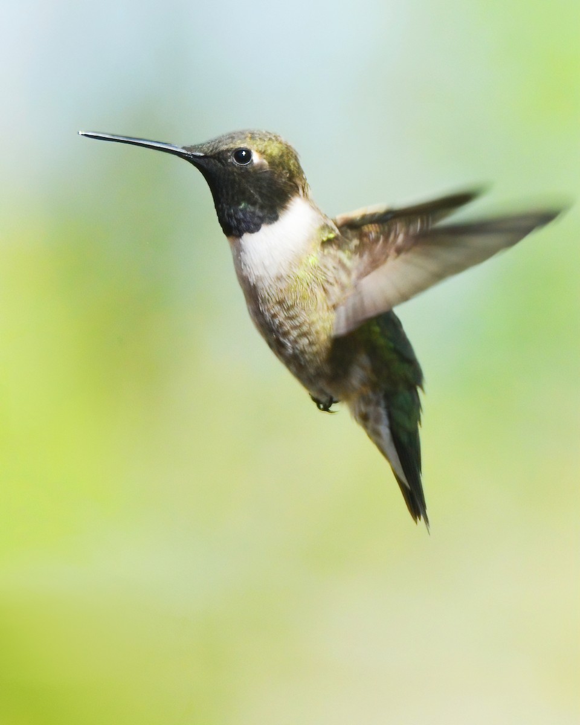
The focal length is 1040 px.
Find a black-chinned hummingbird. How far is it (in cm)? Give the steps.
Location: (340, 283)
Endpoints: (224, 138), (427, 522)
Size in pixels = √((427 − 224)² + (522 − 138)²) = 434 px
Real size ≈ 6.7 cm
Distance = focal length × real size ÷ size in pixels = 1040 × 6.7 ÷ 434 = 16.1 cm
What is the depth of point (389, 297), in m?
0.147
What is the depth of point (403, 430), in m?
0.178
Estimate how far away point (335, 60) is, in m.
0.236
